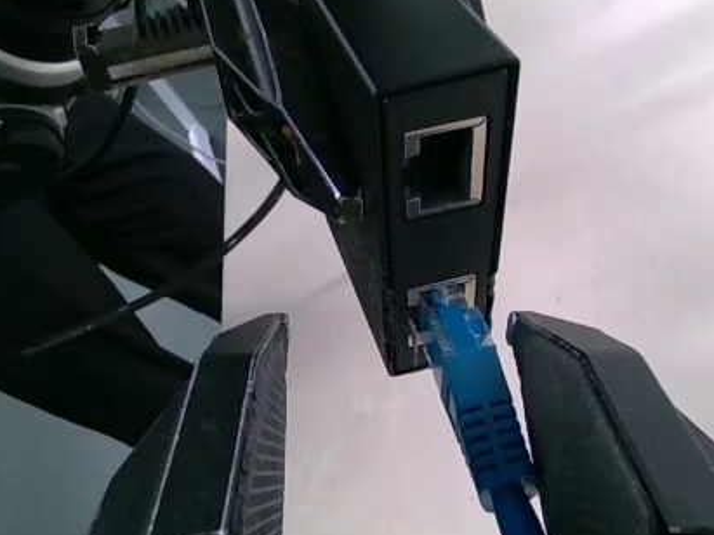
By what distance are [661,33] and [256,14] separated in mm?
273

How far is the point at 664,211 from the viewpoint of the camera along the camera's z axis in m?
0.26

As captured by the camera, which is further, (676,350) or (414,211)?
(676,350)

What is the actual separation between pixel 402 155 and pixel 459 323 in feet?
0.09

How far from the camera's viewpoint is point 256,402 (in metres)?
0.07

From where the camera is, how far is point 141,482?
6.3 cm

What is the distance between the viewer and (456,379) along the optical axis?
9.6 cm

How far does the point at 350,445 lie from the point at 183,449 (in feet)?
0.66

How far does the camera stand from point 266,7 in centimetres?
10.6

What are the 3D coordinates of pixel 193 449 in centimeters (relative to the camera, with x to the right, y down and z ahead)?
(-1.6, 1.8, 6.5)

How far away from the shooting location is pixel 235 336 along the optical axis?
3.41 inches

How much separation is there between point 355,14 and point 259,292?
24.3 centimetres

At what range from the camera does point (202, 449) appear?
0.213ft

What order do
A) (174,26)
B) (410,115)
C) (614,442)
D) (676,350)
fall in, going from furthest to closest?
(676,350) > (174,26) > (410,115) > (614,442)

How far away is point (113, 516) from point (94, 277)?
2.395ft

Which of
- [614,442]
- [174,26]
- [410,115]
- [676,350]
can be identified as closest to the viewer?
[614,442]

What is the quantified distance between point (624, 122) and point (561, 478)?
253 millimetres

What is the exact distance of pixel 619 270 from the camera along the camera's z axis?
0.25m

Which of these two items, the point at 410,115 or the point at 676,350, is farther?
the point at 676,350

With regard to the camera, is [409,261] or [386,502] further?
[386,502]

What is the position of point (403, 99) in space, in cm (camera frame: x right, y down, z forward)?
(0.6, -2.1, 8.6)

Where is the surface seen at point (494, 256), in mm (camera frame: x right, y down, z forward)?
(21, -2, 107)

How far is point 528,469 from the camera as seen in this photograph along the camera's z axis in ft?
0.29
